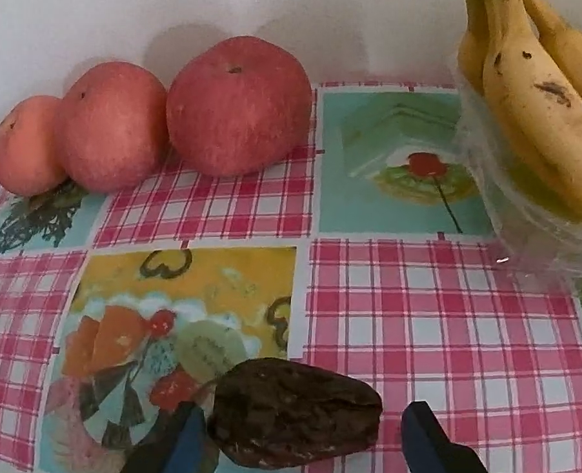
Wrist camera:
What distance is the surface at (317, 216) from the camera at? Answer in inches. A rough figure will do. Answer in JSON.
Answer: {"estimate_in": 8}
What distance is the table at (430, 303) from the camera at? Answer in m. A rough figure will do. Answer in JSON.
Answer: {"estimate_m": 0.15}
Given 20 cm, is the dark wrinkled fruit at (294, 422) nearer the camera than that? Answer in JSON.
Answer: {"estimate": true}
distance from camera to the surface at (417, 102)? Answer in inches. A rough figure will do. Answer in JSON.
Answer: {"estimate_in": 9}
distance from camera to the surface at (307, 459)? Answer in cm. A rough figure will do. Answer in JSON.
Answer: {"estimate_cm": 11}
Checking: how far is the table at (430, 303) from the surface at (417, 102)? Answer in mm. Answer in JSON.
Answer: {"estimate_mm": 144}
